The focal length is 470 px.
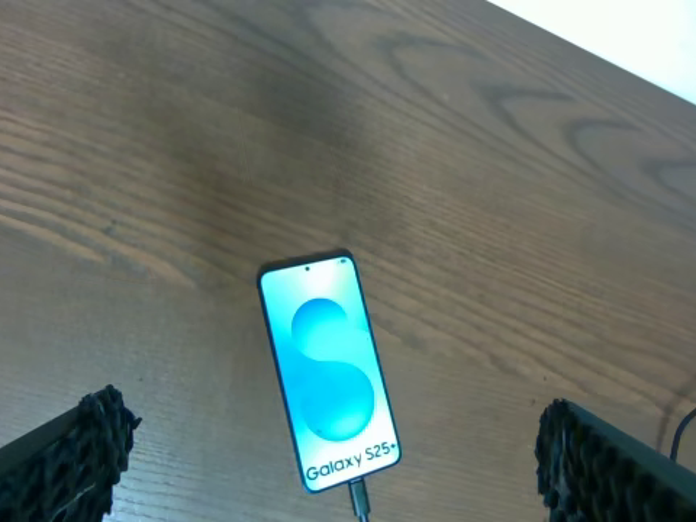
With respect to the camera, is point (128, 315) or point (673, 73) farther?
point (673, 73)

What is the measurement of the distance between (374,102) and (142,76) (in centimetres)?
18.3

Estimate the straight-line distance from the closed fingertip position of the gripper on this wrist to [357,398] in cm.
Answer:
25.0

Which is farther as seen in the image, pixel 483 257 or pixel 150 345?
pixel 483 257

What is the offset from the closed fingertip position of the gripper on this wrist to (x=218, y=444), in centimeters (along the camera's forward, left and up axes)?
(21.5, 8.3, -8.8)

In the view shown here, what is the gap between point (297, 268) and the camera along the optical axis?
34.3 cm

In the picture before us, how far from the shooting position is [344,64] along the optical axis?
398 millimetres

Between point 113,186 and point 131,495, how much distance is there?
20.2 centimetres

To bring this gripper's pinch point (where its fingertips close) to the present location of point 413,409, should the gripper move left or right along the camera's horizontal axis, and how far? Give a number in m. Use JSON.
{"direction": "right", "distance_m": 0.054}

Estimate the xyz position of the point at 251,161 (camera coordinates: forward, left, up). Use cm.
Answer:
(35.5, 7.3, 7.5)

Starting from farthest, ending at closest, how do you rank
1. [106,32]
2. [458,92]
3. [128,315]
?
[458,92], [106,32], [128,315]

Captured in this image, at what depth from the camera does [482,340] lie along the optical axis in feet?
1.282

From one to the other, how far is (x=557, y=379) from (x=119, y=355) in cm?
34.8

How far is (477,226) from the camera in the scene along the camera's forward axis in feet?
1.348

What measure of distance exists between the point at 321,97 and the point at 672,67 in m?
0.387

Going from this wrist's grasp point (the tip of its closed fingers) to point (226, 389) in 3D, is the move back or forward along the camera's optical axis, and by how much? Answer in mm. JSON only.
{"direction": "forward", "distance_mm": 223}

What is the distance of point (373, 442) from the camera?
13.24 inches

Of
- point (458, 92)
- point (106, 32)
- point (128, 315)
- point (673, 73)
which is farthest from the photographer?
point (673, 73)

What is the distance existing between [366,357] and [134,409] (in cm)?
16.0

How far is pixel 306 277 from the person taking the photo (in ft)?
1.124

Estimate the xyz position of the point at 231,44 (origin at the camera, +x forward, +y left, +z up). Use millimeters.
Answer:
(367, 92, 171)

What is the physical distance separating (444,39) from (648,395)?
37.8 cm

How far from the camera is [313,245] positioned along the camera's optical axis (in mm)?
358

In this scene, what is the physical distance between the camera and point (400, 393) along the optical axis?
35.9cm

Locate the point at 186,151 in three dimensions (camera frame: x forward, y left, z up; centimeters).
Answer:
(34.0, 11.8, 8.0)

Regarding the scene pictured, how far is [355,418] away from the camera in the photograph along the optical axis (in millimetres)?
334
